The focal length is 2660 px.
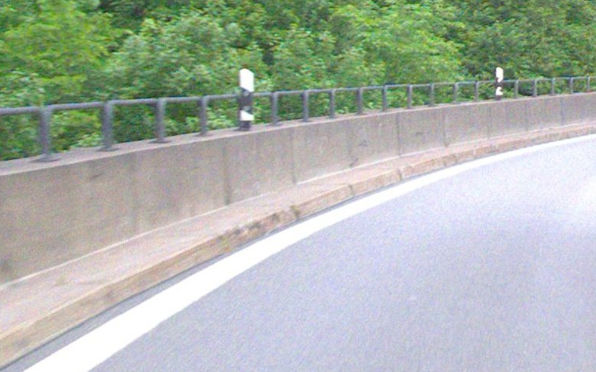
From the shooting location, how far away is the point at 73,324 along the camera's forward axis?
14793 millimetres

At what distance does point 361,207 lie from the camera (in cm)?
2936

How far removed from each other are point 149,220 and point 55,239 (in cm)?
362

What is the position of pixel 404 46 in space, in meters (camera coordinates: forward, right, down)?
(78.43, 3.13, -4.08)

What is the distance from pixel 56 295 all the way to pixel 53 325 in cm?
209

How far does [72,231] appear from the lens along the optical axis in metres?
18.5

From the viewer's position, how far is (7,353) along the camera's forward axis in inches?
515

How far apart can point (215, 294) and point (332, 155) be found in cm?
1520

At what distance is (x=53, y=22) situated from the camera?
7015 cm

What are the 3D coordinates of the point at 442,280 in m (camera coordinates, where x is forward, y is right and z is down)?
(19.31, 1.05, 0.68)

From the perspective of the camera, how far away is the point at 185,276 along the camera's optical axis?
18.7 m

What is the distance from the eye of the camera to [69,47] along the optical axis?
70.3 m

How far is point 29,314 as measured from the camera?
1518 centimetres

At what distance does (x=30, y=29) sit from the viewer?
236 ft

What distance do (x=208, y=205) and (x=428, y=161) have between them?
14.6m

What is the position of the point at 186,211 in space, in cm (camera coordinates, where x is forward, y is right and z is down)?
(2310, -96, 22)

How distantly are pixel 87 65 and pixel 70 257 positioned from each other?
171ft
